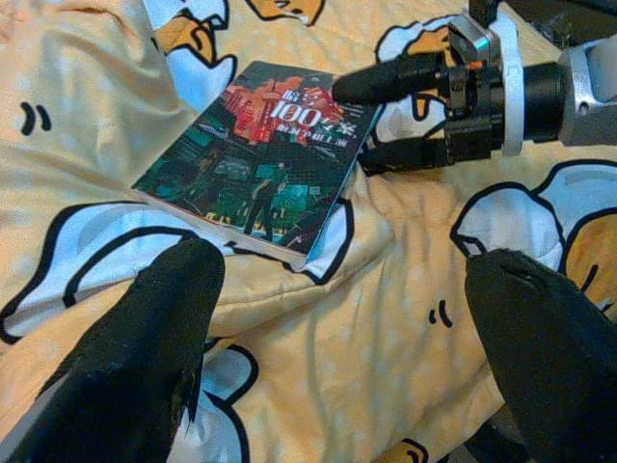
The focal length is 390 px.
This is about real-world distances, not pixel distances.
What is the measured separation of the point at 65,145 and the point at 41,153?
1.6cm

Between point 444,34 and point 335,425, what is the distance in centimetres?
40.1

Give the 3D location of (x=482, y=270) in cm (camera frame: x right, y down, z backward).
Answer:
(4.1, 0.9, -9.5)

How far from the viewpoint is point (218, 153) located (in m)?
0.309

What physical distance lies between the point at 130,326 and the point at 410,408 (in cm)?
31.1

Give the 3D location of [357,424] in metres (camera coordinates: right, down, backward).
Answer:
(0.035, 0.141, -0.294)

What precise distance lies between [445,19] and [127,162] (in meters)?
0.376

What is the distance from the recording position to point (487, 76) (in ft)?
0.779

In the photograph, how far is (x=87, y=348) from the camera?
0.200 ft

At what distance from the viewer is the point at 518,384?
80 mm

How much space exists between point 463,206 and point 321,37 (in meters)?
0.243

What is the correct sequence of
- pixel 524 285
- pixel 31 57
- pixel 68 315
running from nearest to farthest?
pixel 524 285 → pixel 68 315 → pixel 31 57

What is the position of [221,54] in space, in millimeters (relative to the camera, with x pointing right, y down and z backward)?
(-89, -179, -391)

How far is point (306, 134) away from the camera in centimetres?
32.5

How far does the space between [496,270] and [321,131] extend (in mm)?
258

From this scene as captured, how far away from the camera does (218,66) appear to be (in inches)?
15.06

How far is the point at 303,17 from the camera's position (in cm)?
44.4

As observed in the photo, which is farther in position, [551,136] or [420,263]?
[420,263]

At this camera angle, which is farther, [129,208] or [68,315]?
[129,208]

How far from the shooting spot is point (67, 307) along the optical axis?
218 mm

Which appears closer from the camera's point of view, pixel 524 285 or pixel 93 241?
pixel 524 285

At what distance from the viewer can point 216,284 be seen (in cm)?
9.9

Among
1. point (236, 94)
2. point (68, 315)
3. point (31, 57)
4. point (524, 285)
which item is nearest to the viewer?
point (524, 285)
